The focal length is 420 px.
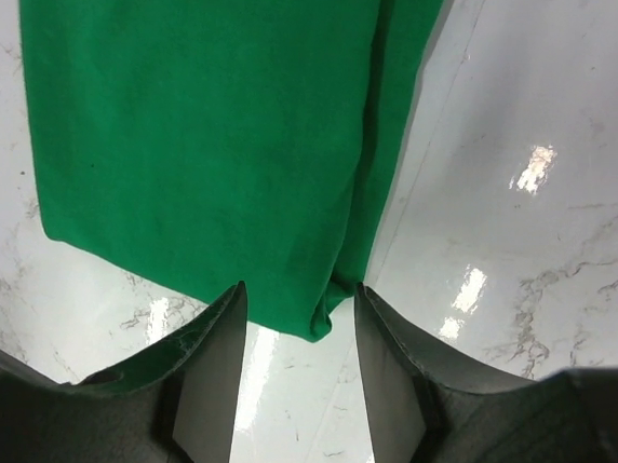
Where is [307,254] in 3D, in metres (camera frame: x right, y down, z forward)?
(-0.001, 0.009, 0.172)

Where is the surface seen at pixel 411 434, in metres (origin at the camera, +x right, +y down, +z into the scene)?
(0.017, 0.034, 0.070)

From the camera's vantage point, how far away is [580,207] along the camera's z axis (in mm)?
152

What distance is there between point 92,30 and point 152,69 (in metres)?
0.031

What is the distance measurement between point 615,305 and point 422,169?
0.089 metres

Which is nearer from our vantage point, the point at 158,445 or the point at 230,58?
the point at 158,445

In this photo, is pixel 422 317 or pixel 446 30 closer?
pixel 446 30

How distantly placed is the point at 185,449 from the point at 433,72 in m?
0.142

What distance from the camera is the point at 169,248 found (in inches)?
7.94

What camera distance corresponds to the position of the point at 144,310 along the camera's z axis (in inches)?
10.04

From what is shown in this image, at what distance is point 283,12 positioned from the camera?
0.146 m

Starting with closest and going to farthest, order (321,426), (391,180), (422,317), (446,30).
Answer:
(446,30) → (391,180) → (422,317) → (321,426)

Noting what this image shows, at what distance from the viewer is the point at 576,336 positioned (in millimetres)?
168

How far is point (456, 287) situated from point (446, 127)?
67 mm

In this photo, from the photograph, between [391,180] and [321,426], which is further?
[321,426]

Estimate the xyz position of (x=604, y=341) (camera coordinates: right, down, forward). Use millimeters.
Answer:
(116, 43, 165)

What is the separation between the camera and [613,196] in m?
0.147

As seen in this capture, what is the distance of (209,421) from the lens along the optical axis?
8.9 centimetres

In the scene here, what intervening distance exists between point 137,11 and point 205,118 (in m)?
0.046

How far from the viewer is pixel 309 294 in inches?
6.96

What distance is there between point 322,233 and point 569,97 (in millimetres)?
98

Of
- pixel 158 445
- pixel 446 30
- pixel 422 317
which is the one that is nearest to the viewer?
pixel 158 445

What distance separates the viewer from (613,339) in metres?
0.164
